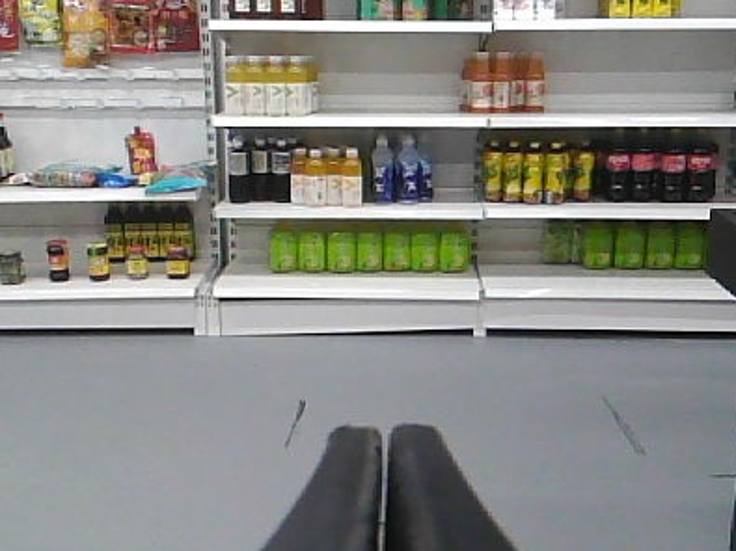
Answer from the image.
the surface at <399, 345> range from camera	289.3 centimeters
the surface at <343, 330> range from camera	296.8 centimeters
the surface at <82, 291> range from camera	296.9 centimeters
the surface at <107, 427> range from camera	232.2 centimeters
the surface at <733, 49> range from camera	305.5 centimeters
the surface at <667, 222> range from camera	307.0 centimeters
